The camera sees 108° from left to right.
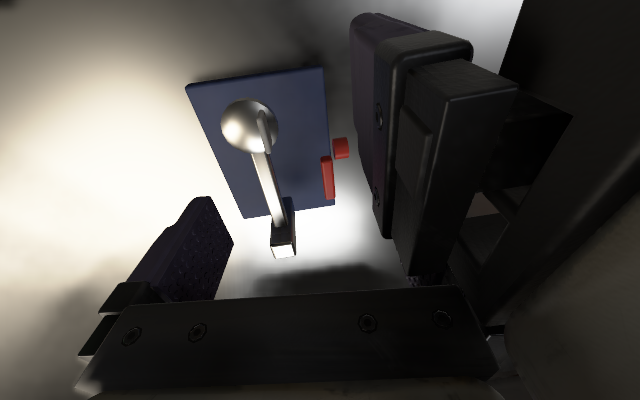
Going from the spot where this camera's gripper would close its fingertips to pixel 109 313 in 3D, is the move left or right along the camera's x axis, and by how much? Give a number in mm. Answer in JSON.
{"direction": "left", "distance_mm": 59}

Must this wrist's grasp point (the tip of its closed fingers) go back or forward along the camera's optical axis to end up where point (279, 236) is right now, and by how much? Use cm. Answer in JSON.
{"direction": "forward", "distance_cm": 2.8}

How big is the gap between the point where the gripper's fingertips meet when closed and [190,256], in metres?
0.06

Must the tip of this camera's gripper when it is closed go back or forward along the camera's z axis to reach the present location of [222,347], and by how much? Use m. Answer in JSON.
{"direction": "back", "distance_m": 0.074}

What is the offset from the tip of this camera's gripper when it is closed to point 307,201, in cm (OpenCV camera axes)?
(-0.4, -0.6, 8.8)

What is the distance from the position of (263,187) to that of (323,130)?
6.7 cm

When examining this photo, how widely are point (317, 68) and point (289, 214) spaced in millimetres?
100

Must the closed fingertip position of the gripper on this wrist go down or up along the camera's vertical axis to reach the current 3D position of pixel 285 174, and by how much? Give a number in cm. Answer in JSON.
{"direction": "up", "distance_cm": 2.9}

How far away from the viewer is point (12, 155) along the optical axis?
0.567 feet

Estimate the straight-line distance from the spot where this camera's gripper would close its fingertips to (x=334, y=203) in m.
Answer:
0.10

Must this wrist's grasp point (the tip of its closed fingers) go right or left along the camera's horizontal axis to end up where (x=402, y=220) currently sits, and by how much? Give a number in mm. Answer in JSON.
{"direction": "right", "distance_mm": 24}

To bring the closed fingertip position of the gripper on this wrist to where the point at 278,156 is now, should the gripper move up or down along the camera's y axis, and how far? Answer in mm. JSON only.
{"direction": "up", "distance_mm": 42}

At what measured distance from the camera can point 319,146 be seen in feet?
0.60

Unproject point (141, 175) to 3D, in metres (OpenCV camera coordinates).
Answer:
(-0.148, -0.020, 0.194)

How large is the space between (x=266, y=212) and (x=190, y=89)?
114 millimetres

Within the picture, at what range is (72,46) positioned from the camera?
13.7 centimetres

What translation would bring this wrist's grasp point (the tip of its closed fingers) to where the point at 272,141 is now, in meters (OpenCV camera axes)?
(-0.017, -0.038, -0.008)

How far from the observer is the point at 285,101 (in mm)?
160

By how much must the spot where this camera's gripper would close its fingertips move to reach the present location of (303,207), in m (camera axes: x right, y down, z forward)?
(-0.008, -0.001, 0.092)

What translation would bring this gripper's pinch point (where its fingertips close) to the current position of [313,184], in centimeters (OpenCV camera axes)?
(0.2, -2.2, 7.6)
